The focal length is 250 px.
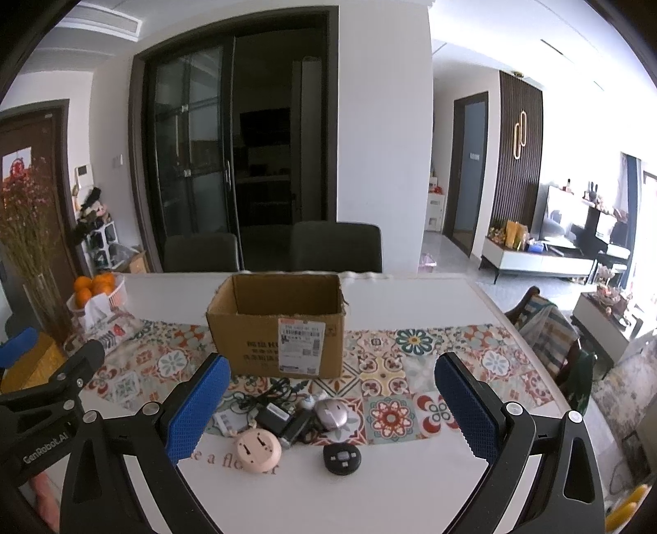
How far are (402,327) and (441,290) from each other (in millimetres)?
250

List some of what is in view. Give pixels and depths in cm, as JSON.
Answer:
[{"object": "open cardboard box", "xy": [279, 326], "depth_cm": 39.1}, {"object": "pinkish mouse", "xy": [330, 413], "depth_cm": 36.7}]

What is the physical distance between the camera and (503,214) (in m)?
2.309

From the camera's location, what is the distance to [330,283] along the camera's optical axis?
0.515m

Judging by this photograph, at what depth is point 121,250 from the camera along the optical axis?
1526mm

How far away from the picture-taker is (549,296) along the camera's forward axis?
203.2 centimetres

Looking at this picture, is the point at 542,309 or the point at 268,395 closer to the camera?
the point at 268,395

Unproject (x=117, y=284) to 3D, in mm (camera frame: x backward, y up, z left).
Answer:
(-675, -4, 782)

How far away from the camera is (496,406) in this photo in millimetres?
66

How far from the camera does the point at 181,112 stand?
127.9cm

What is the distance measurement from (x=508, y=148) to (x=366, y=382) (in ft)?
9.375

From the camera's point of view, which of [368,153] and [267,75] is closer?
[368,153]

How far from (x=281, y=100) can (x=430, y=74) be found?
1834 millimetres

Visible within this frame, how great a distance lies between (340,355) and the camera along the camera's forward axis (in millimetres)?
427

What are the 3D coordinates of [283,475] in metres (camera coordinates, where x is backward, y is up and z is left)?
(-0.292, -0.286, 0.072)

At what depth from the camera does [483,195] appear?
2430mm

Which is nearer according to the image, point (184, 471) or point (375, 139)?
point (184, 471)

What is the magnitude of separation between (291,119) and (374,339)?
1605 millimetres
